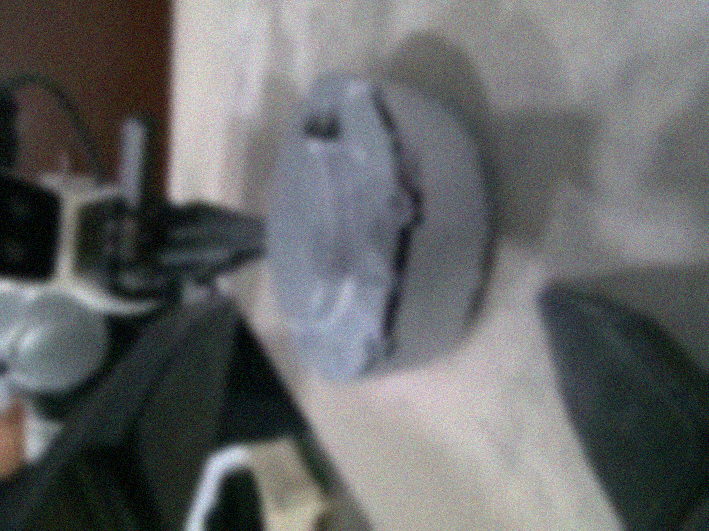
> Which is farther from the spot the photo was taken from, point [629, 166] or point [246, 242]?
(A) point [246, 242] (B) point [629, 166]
(A) point [246, 242]
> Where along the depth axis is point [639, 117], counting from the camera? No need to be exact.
3 inches
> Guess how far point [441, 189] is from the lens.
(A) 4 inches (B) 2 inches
(A) 4 inches
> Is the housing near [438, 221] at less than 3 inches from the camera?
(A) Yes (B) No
(B) No
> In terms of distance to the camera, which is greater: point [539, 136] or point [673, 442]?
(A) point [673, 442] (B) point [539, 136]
(B) point [539, 136]
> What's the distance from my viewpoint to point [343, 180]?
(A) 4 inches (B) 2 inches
(A) 4 inches
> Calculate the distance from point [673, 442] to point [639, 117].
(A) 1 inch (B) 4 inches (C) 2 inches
(C) 2 inches
